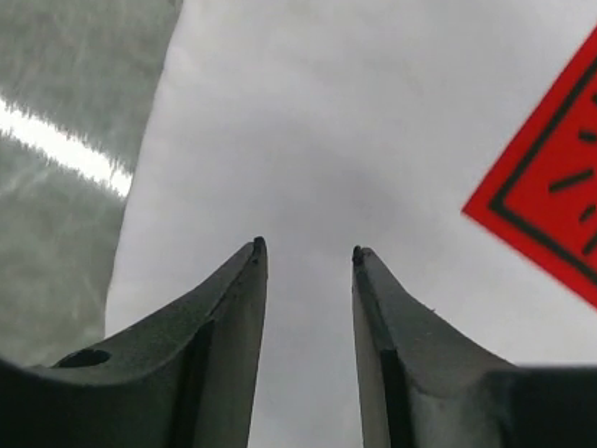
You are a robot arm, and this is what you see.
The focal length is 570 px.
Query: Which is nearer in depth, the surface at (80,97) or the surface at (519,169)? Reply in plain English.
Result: Looking at the surface at (80,97) and the surface at (519,169), the camera sits closer to the surface at (80,97).
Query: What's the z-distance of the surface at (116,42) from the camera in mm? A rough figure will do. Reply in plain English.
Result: The z-distance from the camera to the surface at (116,42) is 229 millimeters.
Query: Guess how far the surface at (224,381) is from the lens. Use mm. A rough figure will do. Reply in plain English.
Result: Looking through the camera, the surface at (224,381) is about 92 millimeters away.
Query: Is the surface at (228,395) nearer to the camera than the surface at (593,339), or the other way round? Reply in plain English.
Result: Of the surface at (593,339) and the surface at (228,395), the one in front from the camera's view is the surface at (228,395).
